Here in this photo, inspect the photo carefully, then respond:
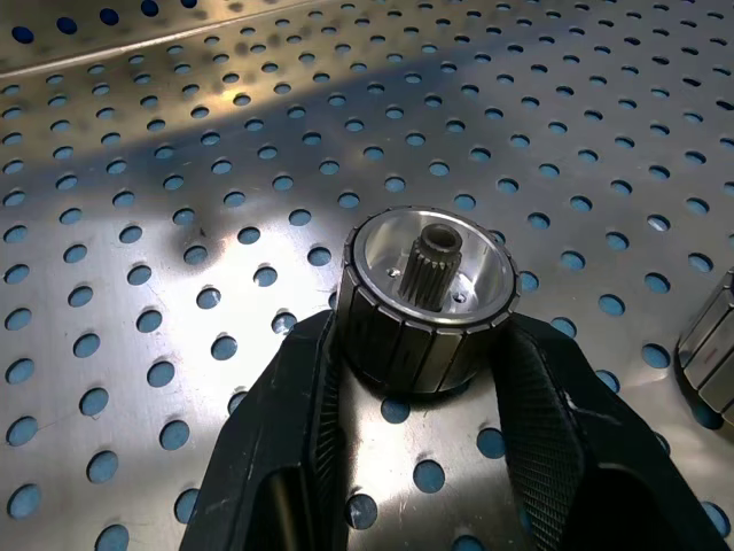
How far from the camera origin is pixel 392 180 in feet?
0.44

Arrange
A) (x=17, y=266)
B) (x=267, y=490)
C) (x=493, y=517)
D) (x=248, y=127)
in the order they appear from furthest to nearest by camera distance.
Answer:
(x=248, y=127) > (x=17, y=266) > (x=493, y=517) > (x=267, y=490)

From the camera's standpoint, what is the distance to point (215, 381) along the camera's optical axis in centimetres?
9.7

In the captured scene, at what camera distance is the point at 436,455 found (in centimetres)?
8.9

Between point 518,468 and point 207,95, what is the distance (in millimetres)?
148

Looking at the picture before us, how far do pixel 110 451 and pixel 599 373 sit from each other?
0.343 ft

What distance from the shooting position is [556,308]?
0.352 ft

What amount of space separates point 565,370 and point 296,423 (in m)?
0.04

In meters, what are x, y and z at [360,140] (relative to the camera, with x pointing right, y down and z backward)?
(0.000, -0.043, -0.141)

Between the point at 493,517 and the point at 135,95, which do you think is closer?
the point at 493,517

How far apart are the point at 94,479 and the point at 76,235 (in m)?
0.07

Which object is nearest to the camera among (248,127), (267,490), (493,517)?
(267,490)

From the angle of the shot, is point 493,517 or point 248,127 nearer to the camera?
point 493,517

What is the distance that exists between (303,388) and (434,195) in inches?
3.01

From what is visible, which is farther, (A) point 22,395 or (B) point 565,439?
(A) point 22,395

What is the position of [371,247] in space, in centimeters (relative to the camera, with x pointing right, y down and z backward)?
(0.2, -0.6, -8.8)

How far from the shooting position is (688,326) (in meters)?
0.10

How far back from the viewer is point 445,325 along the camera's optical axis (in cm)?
7.7

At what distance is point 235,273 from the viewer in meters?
0.11

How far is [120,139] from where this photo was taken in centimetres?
14.3

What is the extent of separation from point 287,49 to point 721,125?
0.500 ft

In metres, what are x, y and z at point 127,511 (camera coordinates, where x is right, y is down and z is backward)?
(-0.044, 0.044, -0.084)

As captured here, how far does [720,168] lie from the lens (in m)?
0.13
